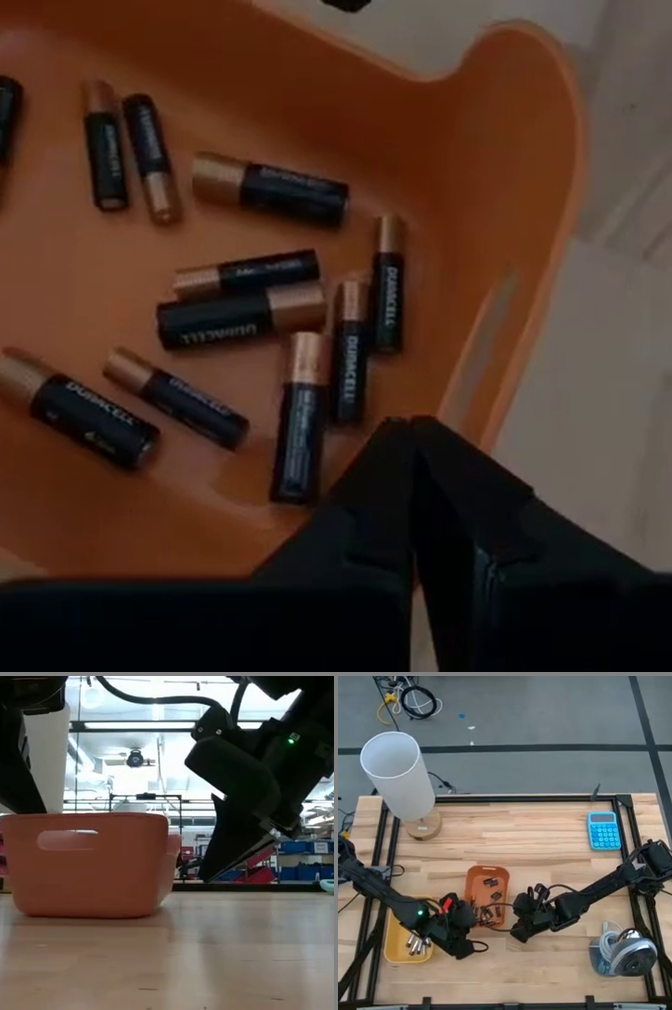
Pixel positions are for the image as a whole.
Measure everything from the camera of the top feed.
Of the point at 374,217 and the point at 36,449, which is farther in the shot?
the point at 374,217

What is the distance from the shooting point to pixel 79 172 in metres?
0.197

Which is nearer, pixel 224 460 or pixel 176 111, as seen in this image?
pixel 224 460

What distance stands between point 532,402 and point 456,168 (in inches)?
2.95

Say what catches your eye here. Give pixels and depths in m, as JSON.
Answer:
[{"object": "batteries", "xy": [241, 312], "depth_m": 0.180}]

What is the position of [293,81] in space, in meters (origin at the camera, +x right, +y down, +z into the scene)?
(-0.013, -0.076, 0.182)

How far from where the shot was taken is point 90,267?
190 millimetres

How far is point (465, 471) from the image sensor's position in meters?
0.081

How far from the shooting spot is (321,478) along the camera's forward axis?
0.177m

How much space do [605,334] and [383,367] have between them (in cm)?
7.4

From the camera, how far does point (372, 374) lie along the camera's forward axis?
186 mm

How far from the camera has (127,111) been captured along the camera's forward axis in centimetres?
19.7

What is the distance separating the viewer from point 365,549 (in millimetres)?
61

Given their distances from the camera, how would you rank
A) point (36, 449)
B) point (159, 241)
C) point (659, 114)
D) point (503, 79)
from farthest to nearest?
point (659, 114)
point (159, 241)
point (36, 449)
point (503, 79)

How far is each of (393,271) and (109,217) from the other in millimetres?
92

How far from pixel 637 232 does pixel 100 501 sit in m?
0.190

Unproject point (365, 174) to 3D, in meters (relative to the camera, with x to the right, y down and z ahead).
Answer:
(0.009, -0.052, 0.197)

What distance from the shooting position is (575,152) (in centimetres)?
12.5
